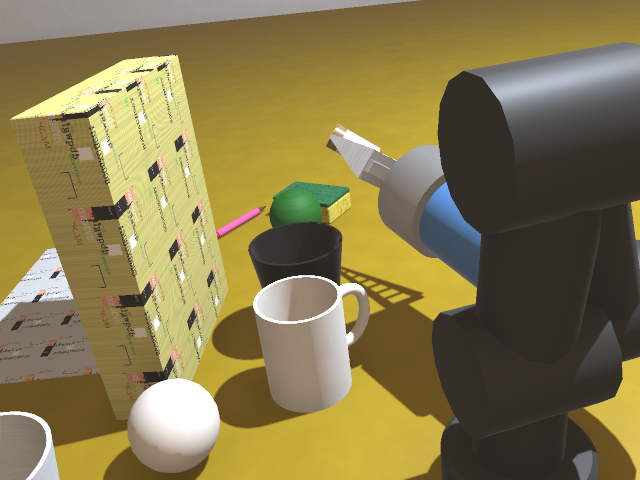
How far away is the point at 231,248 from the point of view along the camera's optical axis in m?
0.77

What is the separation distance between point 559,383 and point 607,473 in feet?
0.42

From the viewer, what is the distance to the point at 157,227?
1.597 ft

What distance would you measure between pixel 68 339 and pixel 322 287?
29.7cm

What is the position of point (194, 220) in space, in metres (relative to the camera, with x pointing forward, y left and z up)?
(0.579, 0.121, 0.019)

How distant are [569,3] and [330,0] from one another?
127.3 centimetres

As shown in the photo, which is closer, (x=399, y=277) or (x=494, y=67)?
(x=494, y=67)

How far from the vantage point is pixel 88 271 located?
0.44 metres

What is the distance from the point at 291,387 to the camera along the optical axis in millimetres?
479

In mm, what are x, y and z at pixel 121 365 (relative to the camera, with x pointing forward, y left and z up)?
(479, 158, -100)

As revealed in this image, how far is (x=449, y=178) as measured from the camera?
0.30 meters

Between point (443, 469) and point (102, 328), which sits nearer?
point (443, 469)

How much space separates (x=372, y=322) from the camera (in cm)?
59.0

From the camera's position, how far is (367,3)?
3139 millimetres

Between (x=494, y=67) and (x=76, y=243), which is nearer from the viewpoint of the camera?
(x=494, y=67)

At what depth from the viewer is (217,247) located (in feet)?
2.13

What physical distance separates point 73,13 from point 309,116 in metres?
2.78
